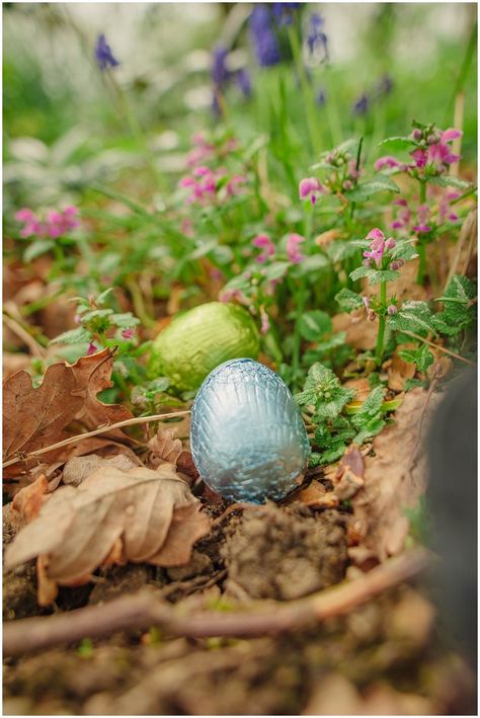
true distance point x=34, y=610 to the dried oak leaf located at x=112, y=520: 0.03 m
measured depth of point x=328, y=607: 0.19 m
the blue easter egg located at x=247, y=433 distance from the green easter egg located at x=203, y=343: 0.06 m
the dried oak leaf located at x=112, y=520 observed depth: 0.22 m
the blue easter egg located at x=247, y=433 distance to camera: 0.23 m
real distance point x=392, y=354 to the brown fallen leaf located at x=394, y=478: 0.07 m
